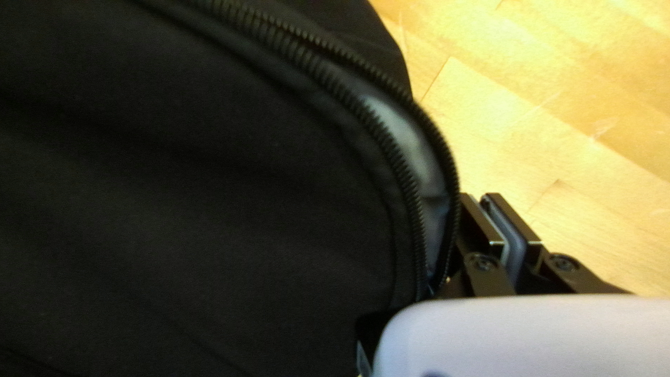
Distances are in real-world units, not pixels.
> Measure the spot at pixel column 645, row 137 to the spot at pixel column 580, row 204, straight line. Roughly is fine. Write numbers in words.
five centimetres
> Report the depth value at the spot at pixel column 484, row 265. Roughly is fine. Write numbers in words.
eleven centimetres
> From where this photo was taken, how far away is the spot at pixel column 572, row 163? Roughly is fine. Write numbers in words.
twenty-one centimetres
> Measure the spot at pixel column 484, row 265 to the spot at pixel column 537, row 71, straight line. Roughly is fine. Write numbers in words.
fourteen centimetres
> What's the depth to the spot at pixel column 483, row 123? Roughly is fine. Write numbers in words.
twenty-one centimetres
